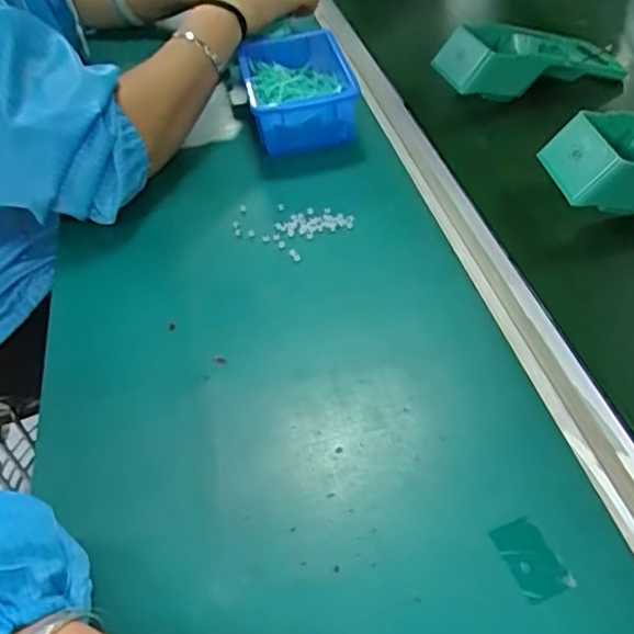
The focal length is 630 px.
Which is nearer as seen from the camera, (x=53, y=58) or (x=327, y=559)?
(x=327, y=559)

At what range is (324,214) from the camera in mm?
508

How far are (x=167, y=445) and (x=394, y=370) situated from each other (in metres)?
0.147

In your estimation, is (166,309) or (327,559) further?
(166,309)

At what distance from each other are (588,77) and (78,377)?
1.806 ft

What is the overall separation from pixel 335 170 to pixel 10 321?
1.211ft

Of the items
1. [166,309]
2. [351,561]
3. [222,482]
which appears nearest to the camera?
[351,561]

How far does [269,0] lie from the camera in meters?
0.686

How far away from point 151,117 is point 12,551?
37.9 centimetres

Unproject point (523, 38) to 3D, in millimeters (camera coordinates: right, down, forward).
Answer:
(221, -297, 672)

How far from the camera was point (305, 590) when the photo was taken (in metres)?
0.308

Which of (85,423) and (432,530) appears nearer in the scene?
(432,530)

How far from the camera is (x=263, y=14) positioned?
27.23 inches

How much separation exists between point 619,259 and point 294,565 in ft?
1.051

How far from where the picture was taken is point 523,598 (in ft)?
0.976

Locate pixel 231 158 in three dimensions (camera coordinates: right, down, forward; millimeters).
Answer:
(-79, -148, 586)

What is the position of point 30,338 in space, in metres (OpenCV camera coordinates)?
(-0.305, 0.023, 0.670)

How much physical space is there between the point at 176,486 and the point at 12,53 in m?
0.341

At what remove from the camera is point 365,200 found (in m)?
0.537

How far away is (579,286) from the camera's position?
17.86 inches

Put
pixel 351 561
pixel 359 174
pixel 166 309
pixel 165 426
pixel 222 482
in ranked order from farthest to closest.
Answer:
1. pixel 359 174
2. pixel 166 309
3. pixel 165 426
4. pixel 222 482
5. pixel 351 561

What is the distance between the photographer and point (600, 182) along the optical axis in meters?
0.463

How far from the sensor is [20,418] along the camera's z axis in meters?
0.777
